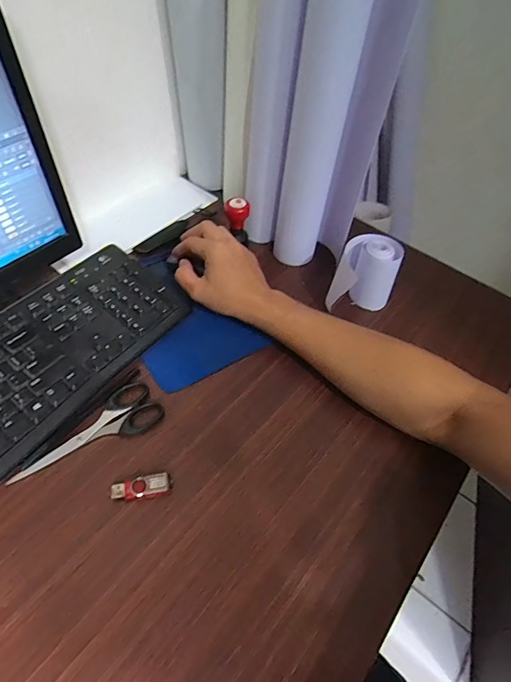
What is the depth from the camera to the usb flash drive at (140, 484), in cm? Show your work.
Edge pixels: (109, 493), (171, 482)
Actual size across the line of sight ≈ 5.9 cm
Apparent size = √((171 - 109)² + (493 - 482)²) = 63 px
Focal length ≈ 420 px
Distance from the camera = focal length · actual size / apparent size = 420 · 5.9 / 63 = 39.3 cm
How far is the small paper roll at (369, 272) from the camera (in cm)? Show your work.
Edge pixels: (325, 308), (401, 245)
Actual size across the line of sight ≈ 12.9 cm
Apparent size = √((401 - 325)² + (308 - 245)²) = 99 px
Distance from the camera = focal length · actual size / apparent size = 420 · 12.9 / 99 = 54.7 cm
